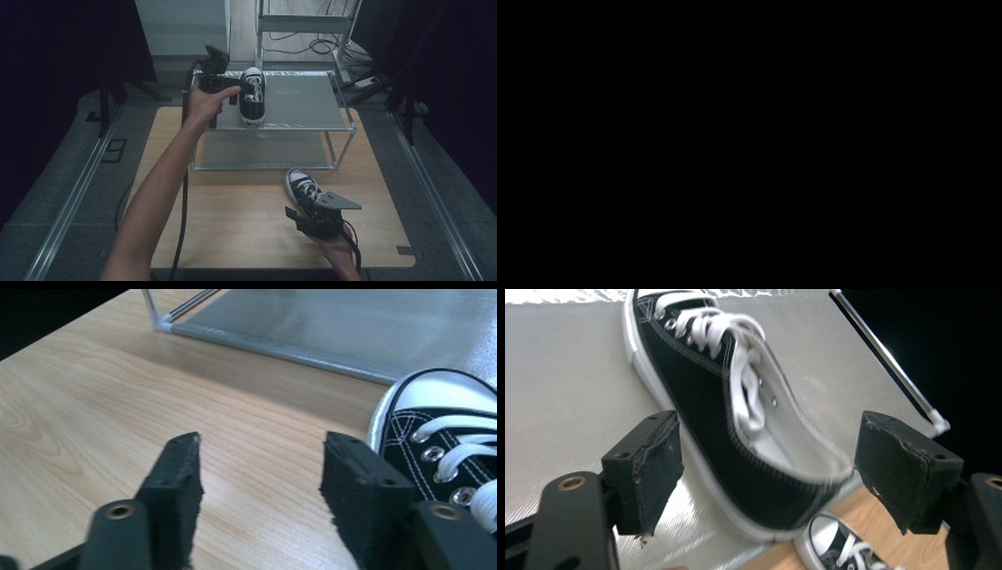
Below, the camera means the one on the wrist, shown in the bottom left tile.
[request] please estimate depth for the matching sneaker seen at <463, 453>
(Unit: cm) Answer in a sentence.
[reply] The matching sneaker seen at <463, 453> sits about 13.5 centimeters away.
[request] Give me the depth of the point at <277, 340>. (Unit: cm) Tell me briefly.
[reply] Looks like 33.6 centimeters.
[request] Let me know the depth of the point at <49, 366>. (Unit: cm) Tell me briefly.
[reply] 38.9 centimeters from the camera.
[request] How far does the point at <319, 471> lie from the point of view of this shot? (Unit: cm) Tell me briefly.
[reply] Looks like 21.5 centimeters.
[request] Is the point at <480, 560> nearer to the camera than the point at <356, 488>, or the other way round? Answer in a sentence.
[reply] The nearer one is the point at <480, 560>.
[request] How far from the matching sneaker seen at <463, 453> is the point at <49, 366>? (Unit: cm) Tell me briefly.
[reply] Approximately 43.7 centimeters.
